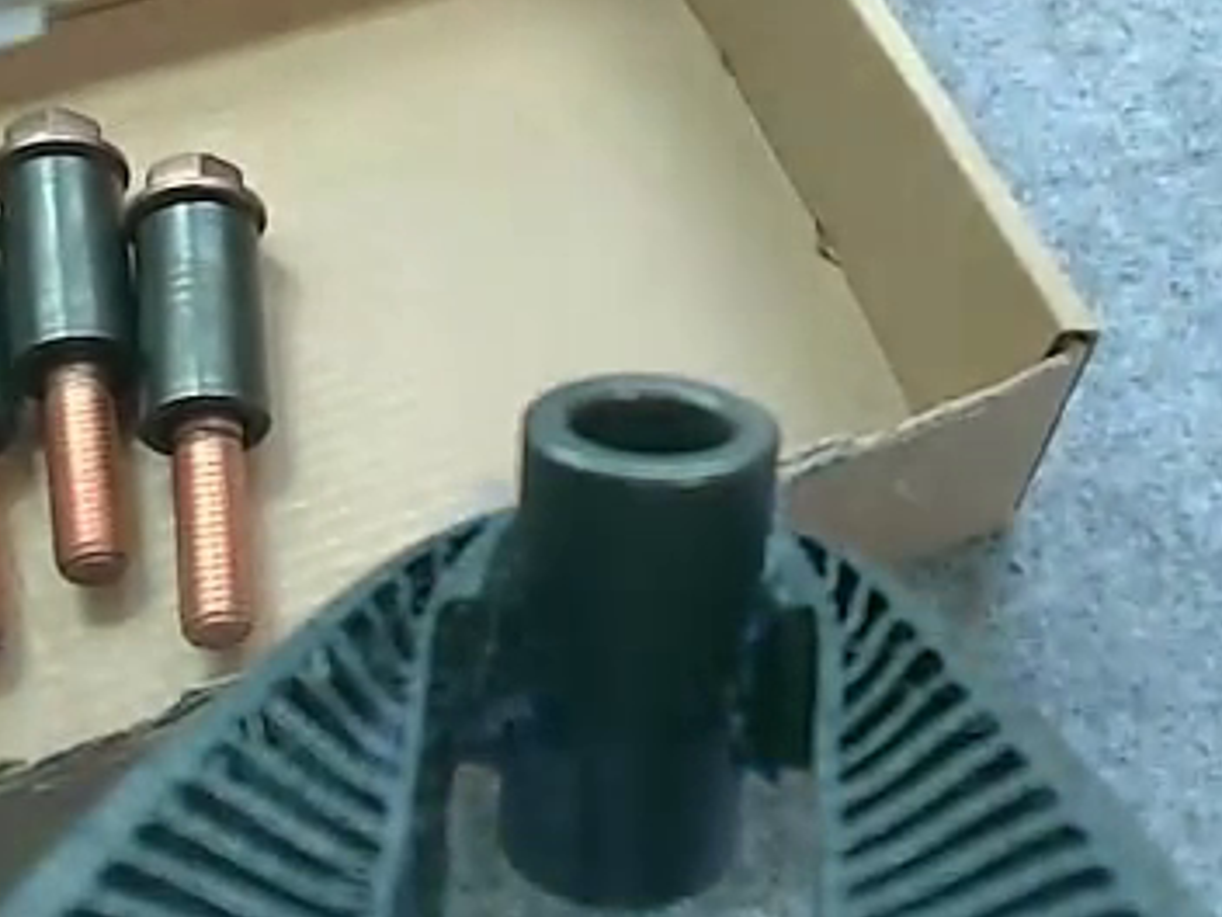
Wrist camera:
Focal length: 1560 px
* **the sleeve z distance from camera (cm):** 11.1
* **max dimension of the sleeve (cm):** 4.0
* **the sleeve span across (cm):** 1.9
